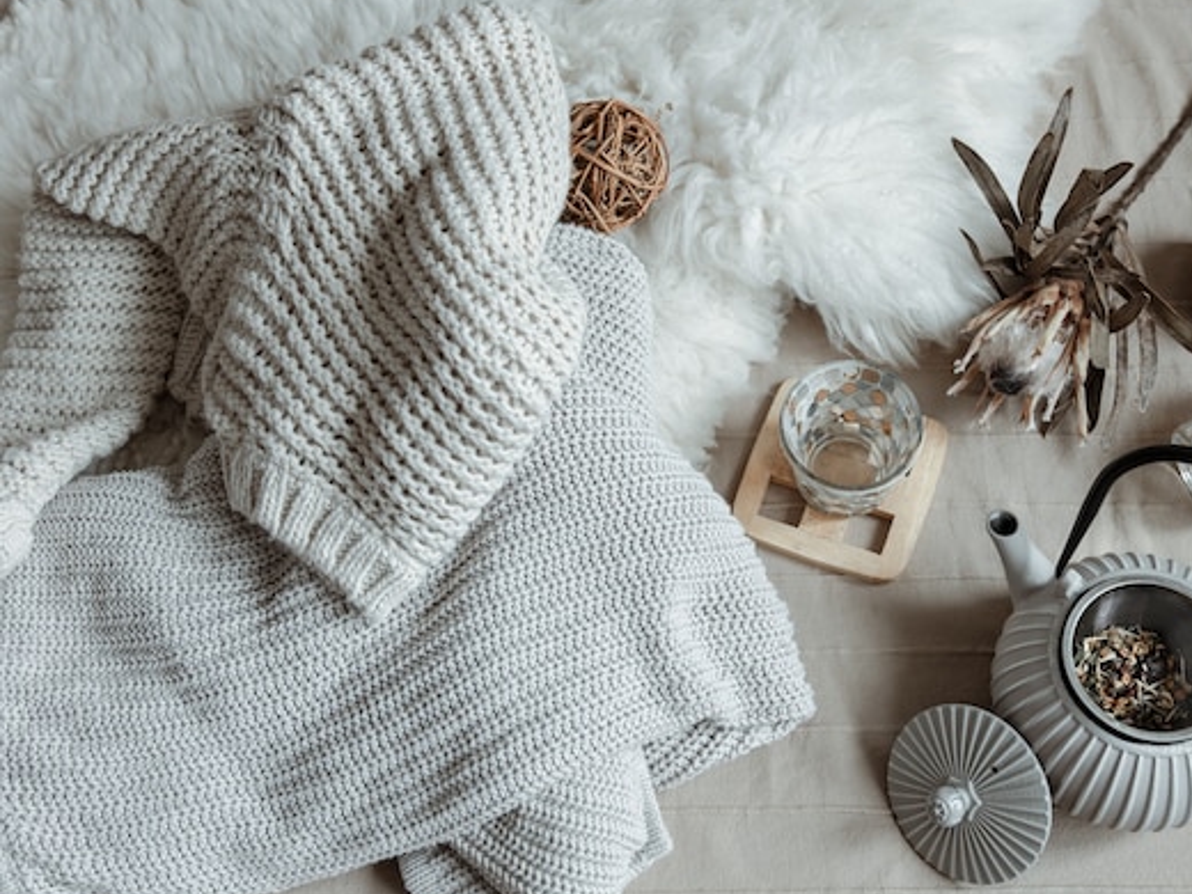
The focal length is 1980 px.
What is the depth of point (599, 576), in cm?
94.0
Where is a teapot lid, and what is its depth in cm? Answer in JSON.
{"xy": [968, 794], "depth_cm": 94.3}
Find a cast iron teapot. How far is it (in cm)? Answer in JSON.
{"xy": [1190, 638], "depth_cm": 93.7}
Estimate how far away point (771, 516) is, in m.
1.03
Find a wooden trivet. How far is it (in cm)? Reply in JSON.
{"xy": [833, 526], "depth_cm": 102.6}
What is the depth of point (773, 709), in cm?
95.3
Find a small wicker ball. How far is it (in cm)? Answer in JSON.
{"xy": [613, 166], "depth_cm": 99.0}
